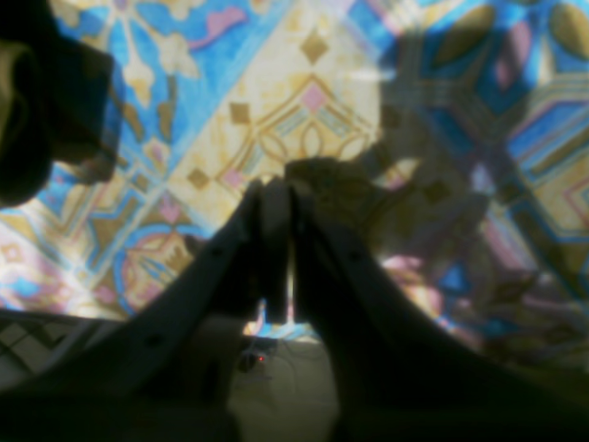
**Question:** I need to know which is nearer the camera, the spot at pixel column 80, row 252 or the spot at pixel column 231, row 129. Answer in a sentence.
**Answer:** The spot at pixel column 80, row 252 and the spot at pixel column 231, row 129 differ in depth, and the closer of them is the spot at pixel column 231, row 129.

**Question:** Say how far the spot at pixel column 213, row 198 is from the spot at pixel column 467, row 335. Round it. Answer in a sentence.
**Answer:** From the spot at pixel column 213, row 198 to the spot at pixel column 467, row 335 it is 13 cm.

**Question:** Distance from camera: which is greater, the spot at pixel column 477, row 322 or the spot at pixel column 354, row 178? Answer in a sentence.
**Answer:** For the spot at pixel column 477, row 322 versus the spot at pixel column 354, row 178, the deeper object is the spot at pixel column 477, row 322.

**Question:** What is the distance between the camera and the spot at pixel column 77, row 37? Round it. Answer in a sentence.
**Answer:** The distance from the camera to the spot at pixel column 77, row 37 is 11 cm.

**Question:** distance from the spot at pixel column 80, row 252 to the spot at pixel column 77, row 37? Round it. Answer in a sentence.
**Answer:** The actual distance between the spot at pixel column 80, row 252 and the spot at pixel column 77, row 37 is close to 10 cm.

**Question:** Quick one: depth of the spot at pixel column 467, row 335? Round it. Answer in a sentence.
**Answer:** The spot at pixel column 467, row 335 sits 16 cm from the camera.

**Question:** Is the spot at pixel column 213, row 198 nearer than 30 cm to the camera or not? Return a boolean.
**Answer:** True

